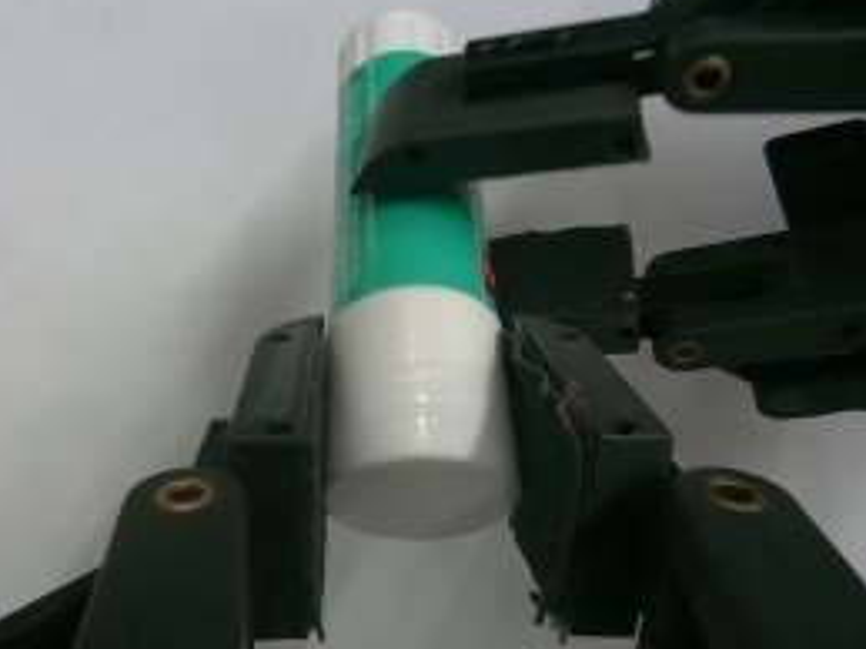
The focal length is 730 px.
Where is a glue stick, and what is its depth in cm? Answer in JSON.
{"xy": [422, 483], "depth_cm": 8.0}
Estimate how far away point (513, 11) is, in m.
0.249
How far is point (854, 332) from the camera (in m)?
0.113
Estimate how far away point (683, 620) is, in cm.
6.3
